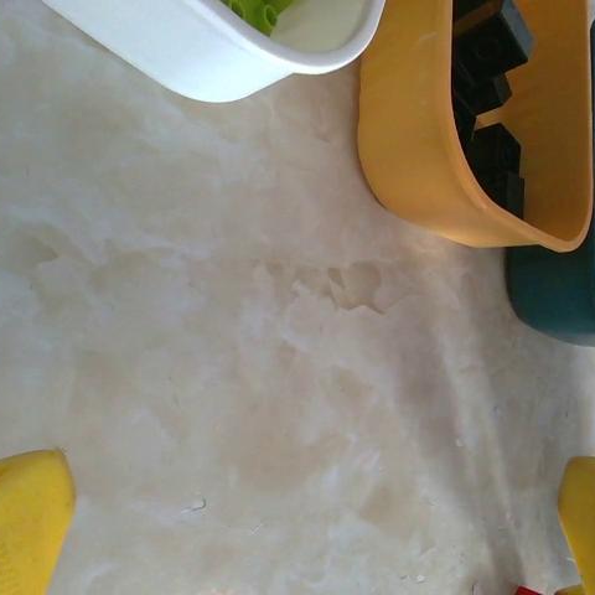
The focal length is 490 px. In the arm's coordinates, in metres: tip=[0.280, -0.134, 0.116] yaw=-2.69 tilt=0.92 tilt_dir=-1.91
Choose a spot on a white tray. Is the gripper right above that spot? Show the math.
White tray: at (210, 56)
Going straight down, the gripper lands at: (113, 429)
Offset right in the picture ≈ 0.006 m
Offset up in the picture ≈ 0.119 m
Picture right, in the arm's axes = (cos(yaw), sin(yaw)) = (cos(-2.69), sin(-2.69)) = (-0.900, -0.436)
Picture up, in the arm's axes = (-sin(yaw), cos(yaw)) = (0.436, -0.900)
Move = offset right × picture right + offset up × picture up = 0.006 × (-0.900, -0.436) + 0.119 × (0.436, -0.900) = (0.046, -0.110) m
New position = tip + move = (0.280, -0.134) + (0.046, -0.110) = (0.326, -0.244) m
Distance to move = √(0.046² + (-0.110)²) = 0.119 m
Lined up (within 0.02 m)? 0.119 ≥ 0.02, so no
